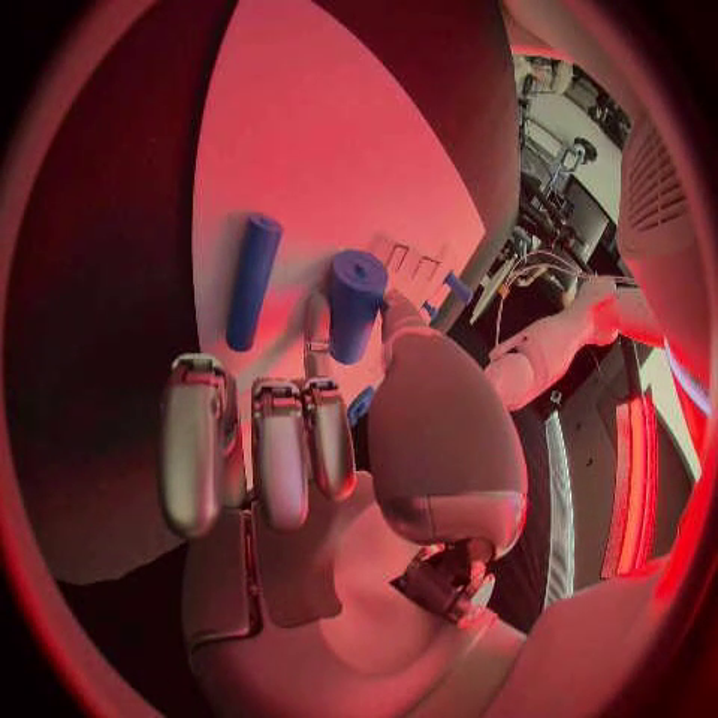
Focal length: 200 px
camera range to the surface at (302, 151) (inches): 2.5
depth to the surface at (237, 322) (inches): 3.1
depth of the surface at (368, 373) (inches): 12.1
